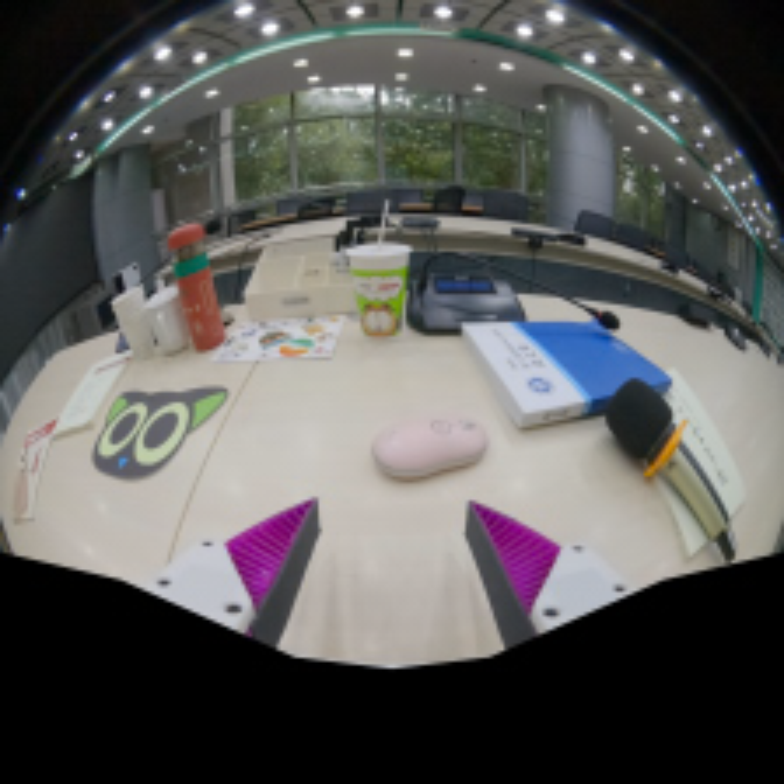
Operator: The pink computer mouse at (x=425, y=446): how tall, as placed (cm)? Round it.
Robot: 3 centimeters
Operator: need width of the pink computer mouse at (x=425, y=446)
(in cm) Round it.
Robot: 5 centimeters
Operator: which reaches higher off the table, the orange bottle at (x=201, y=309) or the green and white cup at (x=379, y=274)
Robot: The orange bottle
